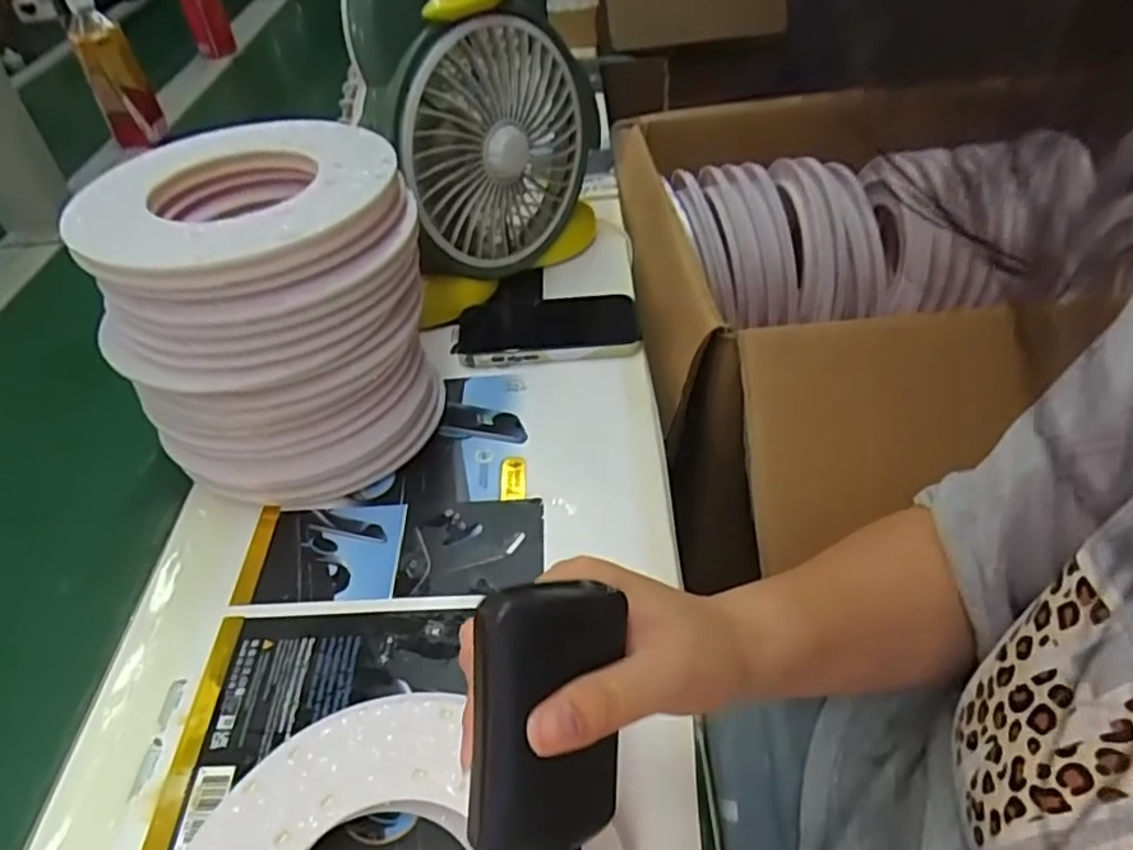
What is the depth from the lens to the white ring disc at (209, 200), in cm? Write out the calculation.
Opposite edges: (59, 235), (397, 170)
Actual size across the line of sight ≈ 20.7 cm
Apparent size = √((397 − 59)² + (235 − 170)²) = 344 px
Focal length ≈ 720 px
Distance from the camera = focal length × actual size / apparent size = 720 × 20.7 / 344 = 43.3 cm
